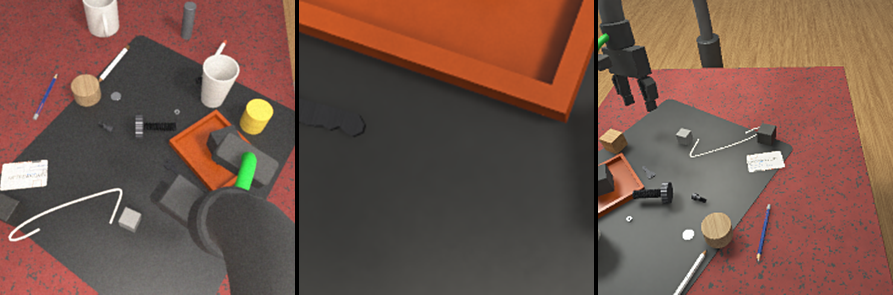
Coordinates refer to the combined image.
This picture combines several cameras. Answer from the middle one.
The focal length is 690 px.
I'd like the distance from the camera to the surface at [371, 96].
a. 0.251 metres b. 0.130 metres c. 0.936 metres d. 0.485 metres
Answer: a
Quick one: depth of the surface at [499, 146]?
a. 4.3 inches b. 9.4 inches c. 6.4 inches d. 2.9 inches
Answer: b
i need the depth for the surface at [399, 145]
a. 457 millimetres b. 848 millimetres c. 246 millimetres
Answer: c
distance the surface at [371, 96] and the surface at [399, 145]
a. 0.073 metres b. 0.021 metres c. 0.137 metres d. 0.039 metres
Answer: b
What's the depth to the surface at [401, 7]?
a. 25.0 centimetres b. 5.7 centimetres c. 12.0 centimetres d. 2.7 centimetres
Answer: a
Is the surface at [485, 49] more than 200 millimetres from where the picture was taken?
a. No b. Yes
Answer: b
